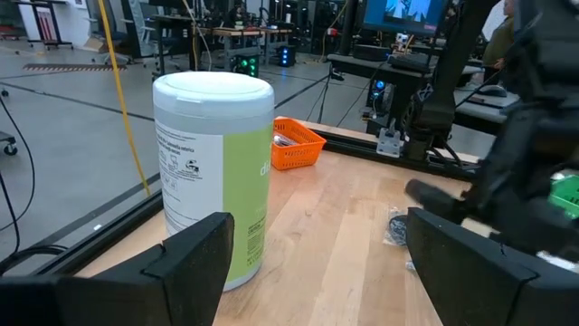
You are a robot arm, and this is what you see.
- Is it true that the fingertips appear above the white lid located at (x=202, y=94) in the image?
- No.
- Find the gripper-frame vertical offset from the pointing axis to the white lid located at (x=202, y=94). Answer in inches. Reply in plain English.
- For the arm to point straight at the white lid located at (x=202, y=94), its up/down shift in the gripper frame is 1.2 in up.
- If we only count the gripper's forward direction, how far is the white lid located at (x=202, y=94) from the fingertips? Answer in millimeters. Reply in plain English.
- The remaining forward travel before the fingers are even with the white lid located at (x=202, y=94) is 135 mm.
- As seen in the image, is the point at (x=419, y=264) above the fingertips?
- No.
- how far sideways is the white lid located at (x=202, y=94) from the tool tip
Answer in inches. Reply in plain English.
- The sideways correction needed to align the end effector with the white lid located at (x=202, y=94) is 3.2 in to the left.
